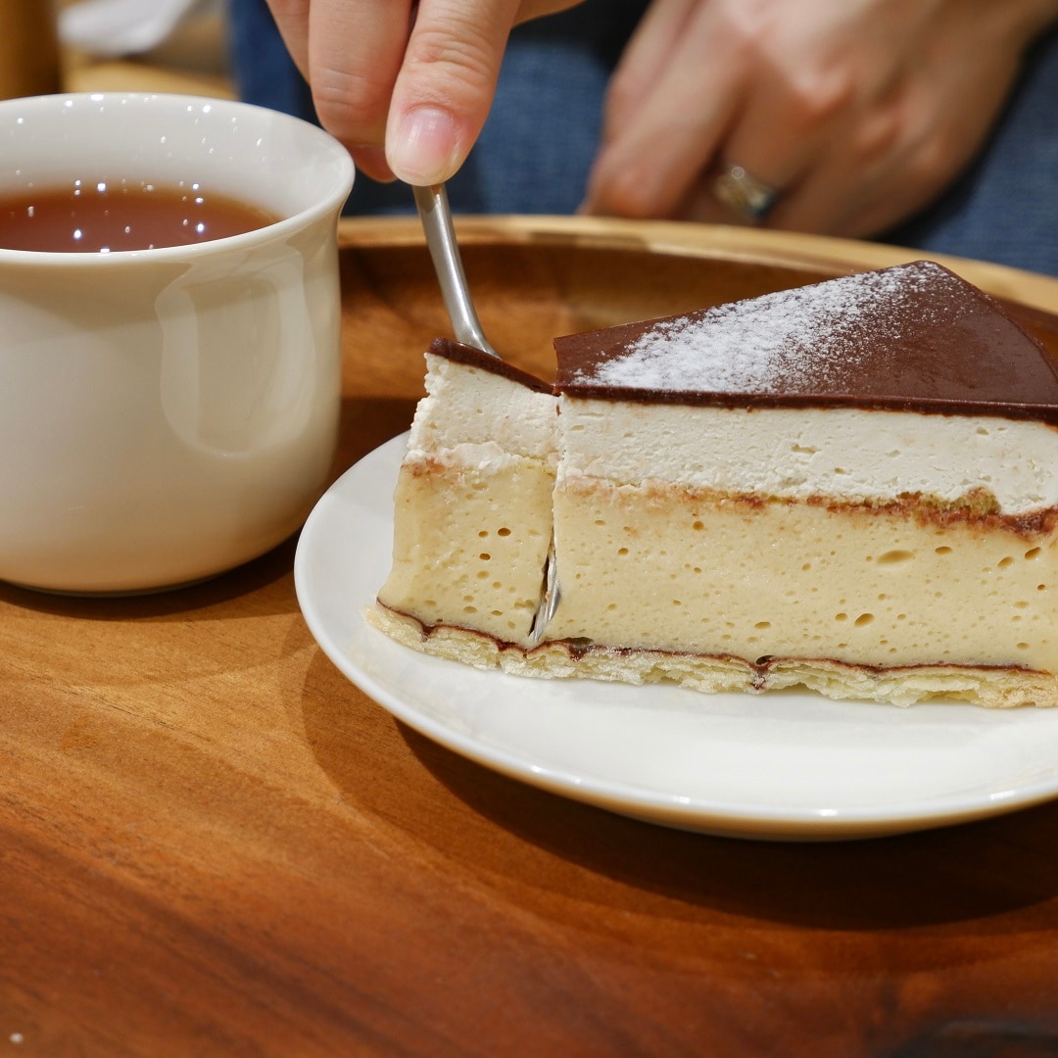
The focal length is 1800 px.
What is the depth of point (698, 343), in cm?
26.9
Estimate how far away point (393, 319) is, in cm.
37.1
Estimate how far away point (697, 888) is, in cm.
23.7
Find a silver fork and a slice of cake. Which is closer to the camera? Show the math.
Silver fork: pixel (470, 336), depth ≈ 32.1 cm
Slice of cake: pixel (474, 505), depth ≈ 27.0 cm
Compare the depths: 27.0 < 32.1
Answer: slice of cake
